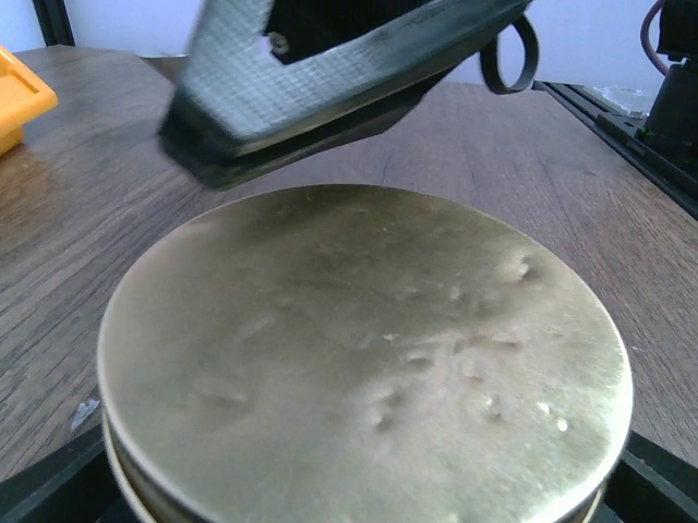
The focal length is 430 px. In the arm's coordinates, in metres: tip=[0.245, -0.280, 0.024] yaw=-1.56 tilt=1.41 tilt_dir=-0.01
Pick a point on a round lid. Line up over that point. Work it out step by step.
Round lid: pixel (325, 353)
Where the gripper would land: (356, 420)
Offset right in the picture ≈ -0.008 m
Offset up in the picture ≈ -0.011 m (as if seen from straight overhead; perspective puts the point's pixel above the landing spot)
Picture right, in the arm's axes = (cos(yaw), sin(yaw)) = (cos(-1.56), sin(-1.56)) = (0.011, -1.000)
Picture up, in the arm's axes = (-sin(yaw), cos(yaw)) = (1.000, 0.011)
Move = offset right * picture right + offset up * picture up = -0.008 * (0.011, -1.000) + (-0.011) * (1.000, 0.011) = (-0.011, 0.008) m
Goal = tip + move = (0.245, -0.280) + (-0.011, 0.008) = (0.234, -0.272) m
Length of the move = sqrt((-0.011)^2 + 0.008^2) = 0.014 m
Lined up before moving (within 0.02 m)? 0.014 < 0.02, so yes
